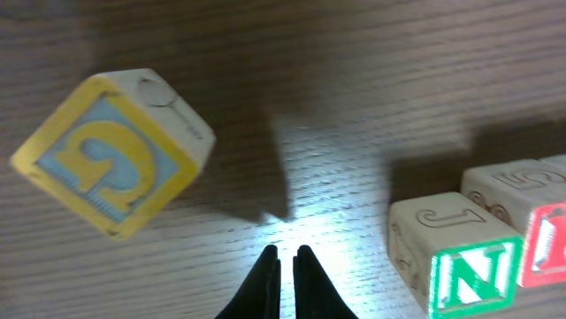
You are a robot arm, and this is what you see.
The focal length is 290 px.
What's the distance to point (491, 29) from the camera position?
0.093 m
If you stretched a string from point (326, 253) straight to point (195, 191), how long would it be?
0.057 m
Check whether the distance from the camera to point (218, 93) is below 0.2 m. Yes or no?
yes
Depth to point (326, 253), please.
0.116 m
